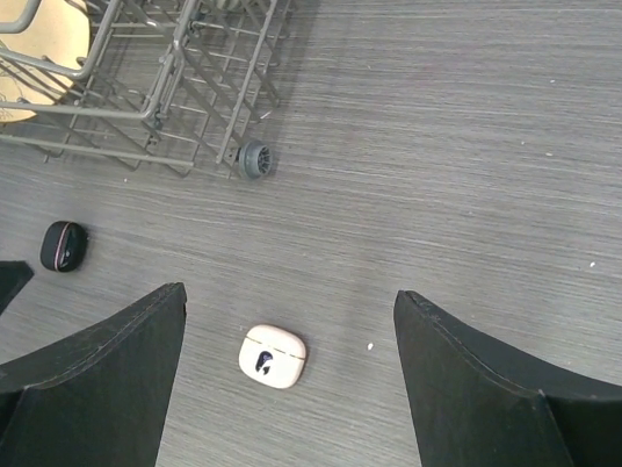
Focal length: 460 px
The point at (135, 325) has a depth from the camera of 0.105 metres.
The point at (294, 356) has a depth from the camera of 0.354 metres.
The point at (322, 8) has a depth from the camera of 0.457 metres.
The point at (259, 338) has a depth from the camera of 0.364 metres.
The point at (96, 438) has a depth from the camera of 0.084 metres.
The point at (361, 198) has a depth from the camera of 0.394 metres.
